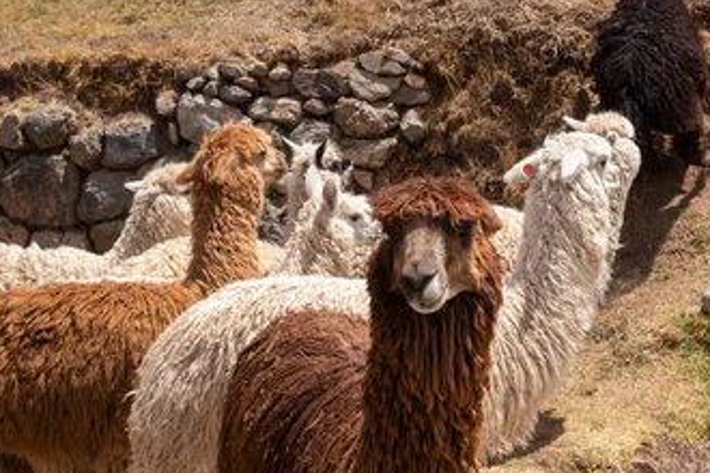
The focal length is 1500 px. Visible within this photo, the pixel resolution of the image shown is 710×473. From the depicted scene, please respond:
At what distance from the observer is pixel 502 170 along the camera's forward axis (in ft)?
34.2

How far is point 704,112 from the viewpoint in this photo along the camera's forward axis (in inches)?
401

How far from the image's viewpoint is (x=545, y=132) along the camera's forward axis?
34.3 ft

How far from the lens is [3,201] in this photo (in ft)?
36.6

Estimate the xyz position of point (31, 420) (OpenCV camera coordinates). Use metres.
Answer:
(-1.26, 0.72, 5.94)

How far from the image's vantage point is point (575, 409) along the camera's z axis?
790cm

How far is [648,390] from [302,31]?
478 centimetres

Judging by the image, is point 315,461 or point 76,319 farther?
point 76,319

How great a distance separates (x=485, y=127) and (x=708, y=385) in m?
3.10

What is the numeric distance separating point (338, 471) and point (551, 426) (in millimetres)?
3972

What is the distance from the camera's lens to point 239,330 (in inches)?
210

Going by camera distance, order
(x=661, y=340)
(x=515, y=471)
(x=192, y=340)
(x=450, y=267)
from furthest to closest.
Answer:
(x=661, y=340)
(x=515, y=471)
(x=192, y=340)
(x=450, y=267)

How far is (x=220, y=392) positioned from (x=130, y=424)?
0.44 meters

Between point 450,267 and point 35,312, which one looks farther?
point 35,312

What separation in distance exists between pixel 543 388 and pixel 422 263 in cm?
276

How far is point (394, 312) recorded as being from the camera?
350 cm

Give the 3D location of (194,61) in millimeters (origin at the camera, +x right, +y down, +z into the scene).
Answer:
(-1187, -1303, 11291)

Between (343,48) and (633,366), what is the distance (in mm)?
3902

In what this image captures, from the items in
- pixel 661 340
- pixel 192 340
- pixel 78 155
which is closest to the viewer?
pixel 192 340

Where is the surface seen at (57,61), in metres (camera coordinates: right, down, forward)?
(-2.27, -1.34, 11.67)

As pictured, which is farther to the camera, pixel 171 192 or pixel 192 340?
pixel 171 192

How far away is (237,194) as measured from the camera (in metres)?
6.50

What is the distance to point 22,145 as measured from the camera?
36.6 ft
